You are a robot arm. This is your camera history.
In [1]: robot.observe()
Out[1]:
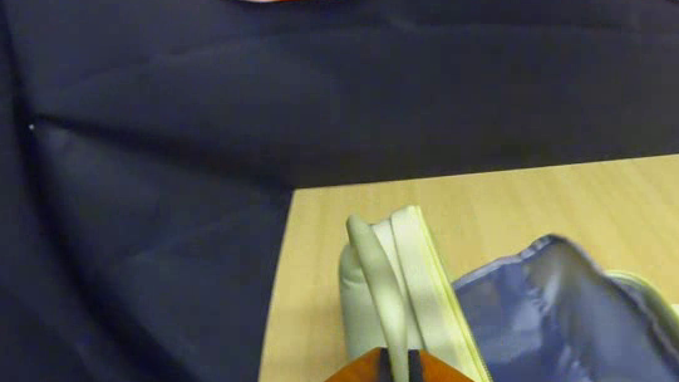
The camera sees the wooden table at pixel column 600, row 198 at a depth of 53.2 cm.
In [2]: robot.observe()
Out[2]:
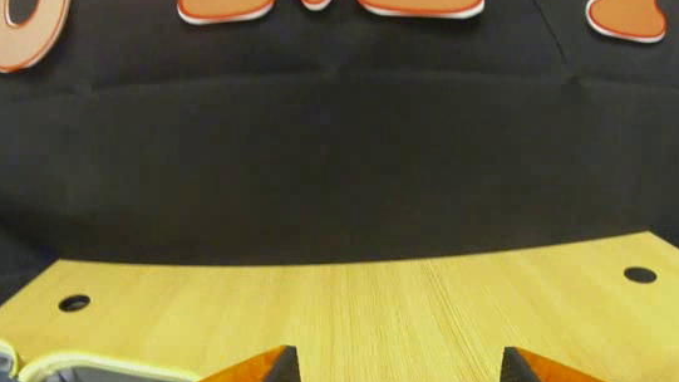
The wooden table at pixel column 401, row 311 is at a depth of 43.8 cm.
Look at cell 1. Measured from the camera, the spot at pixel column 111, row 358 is 61.3 cm away.
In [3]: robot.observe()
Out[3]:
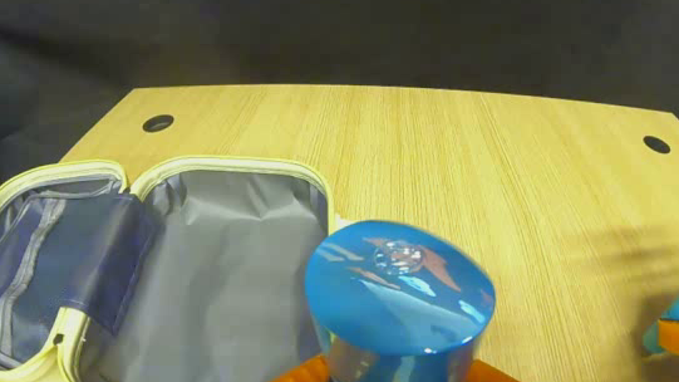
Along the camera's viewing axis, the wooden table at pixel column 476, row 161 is 48.9 cm out.
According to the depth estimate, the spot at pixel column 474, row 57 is 55.3 cm from the camera.
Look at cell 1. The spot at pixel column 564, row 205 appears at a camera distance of 53.8 cm.
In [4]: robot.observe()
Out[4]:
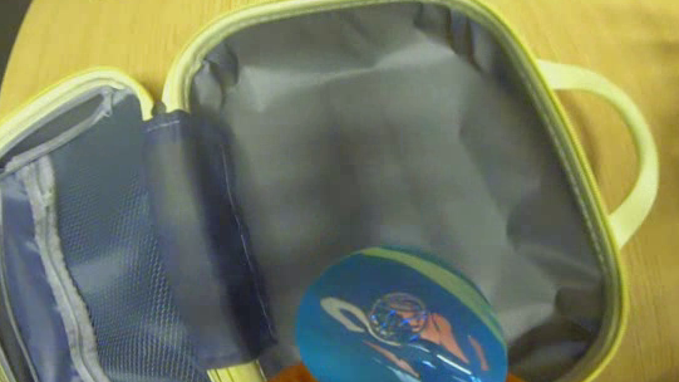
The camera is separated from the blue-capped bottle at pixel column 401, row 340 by 7.9 cm.
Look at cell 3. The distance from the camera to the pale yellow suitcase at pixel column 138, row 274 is 35.2 cm.
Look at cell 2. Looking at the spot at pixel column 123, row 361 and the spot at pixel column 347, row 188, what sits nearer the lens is the spot at pixel column 123, row 361.
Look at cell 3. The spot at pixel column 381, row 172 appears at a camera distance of 48.3 cm.
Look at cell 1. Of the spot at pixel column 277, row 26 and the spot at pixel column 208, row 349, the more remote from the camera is the spot at pixel column 208, row 349.
